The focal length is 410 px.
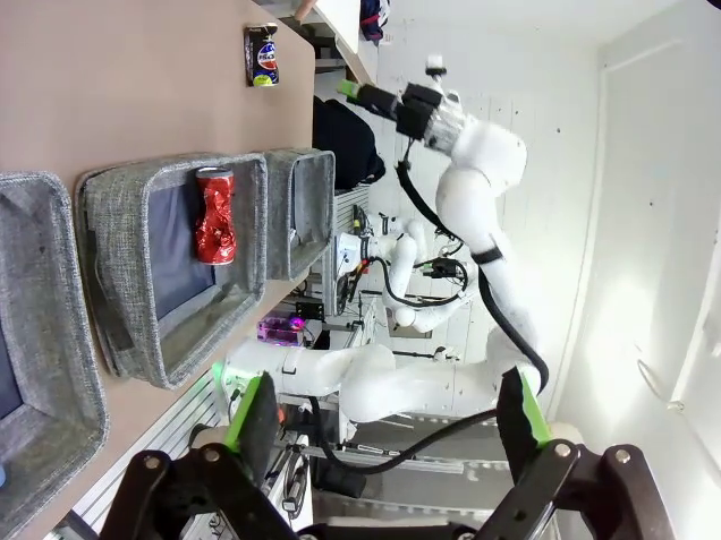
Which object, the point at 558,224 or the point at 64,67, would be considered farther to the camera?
the point at 558,224

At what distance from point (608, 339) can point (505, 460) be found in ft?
4.927

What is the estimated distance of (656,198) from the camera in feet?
6.952

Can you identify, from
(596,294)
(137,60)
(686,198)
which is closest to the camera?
(137,60)

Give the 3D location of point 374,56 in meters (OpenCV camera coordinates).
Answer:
(0.097, -1.507, 2.631)

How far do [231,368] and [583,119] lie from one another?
339.5 cm

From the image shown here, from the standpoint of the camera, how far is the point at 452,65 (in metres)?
3.144

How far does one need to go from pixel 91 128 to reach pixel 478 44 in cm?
349.7

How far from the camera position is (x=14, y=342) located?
247 mm

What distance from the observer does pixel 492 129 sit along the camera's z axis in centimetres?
63.1

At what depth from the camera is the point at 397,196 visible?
11.492 ft

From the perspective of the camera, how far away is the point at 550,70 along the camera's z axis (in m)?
2.971

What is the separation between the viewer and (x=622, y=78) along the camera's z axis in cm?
249.3

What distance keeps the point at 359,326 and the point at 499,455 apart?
203.8cm

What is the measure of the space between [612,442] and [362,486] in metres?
1.855

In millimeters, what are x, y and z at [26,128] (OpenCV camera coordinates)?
(-276, -118, 244)

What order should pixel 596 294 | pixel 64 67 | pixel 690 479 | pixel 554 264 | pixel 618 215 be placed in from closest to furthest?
pixel 64 67 < pixel 690 479 < pixel 618 215 < pixel 596 294 < pixel 554 264

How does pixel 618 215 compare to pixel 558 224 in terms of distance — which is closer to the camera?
pixel 618 215

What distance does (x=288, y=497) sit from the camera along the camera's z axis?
3.509 feet

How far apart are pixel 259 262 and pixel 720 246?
208.0 centimetres

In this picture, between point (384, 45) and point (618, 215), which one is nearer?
point (618, 215)

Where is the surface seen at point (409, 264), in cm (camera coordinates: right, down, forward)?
(24.3, -2.8, 201.9)

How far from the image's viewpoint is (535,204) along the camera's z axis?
327.1 centimetres
